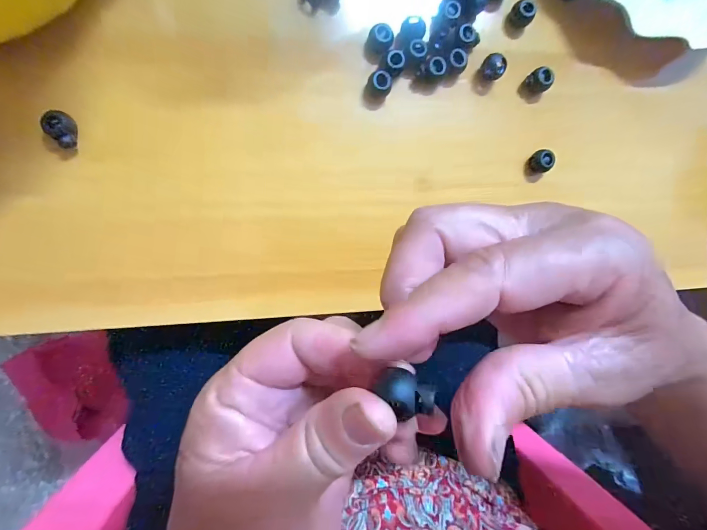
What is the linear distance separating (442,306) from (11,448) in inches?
38.52

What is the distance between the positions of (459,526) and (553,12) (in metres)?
0.36

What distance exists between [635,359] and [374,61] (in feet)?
0.71

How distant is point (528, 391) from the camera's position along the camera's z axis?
110mm

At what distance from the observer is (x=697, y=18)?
25.3 cm

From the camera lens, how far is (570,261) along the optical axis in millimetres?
104

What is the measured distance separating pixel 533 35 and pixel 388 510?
35.5 cm

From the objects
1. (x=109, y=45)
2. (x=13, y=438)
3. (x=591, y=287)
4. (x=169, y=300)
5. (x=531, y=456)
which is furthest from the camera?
(x=13, y=438)

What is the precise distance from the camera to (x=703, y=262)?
291 mm

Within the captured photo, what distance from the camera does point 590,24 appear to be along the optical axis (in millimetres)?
248

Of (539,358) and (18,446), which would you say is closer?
(539,358)

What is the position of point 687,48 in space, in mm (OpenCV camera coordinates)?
(223, -145, 241)

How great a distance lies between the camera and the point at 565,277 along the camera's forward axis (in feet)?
0.34

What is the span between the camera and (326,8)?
22.7 cm

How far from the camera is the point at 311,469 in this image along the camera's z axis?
0.11m

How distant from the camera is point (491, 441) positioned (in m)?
0.10

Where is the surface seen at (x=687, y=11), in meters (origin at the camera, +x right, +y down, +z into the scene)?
(0.236, -0.179, 0.255)

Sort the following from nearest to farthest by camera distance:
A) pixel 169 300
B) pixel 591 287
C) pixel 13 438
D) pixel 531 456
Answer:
1. pixel 591 287
2. pixel 169 300
3. pixel 531 456
4. pixel 13 438

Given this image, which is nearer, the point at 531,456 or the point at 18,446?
the point at 531,456

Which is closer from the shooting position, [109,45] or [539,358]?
[539,358]

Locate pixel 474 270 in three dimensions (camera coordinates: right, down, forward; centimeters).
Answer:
(3.4, 0.1, 10.2)

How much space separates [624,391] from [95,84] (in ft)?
0.97

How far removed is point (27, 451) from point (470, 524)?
0.90 meters
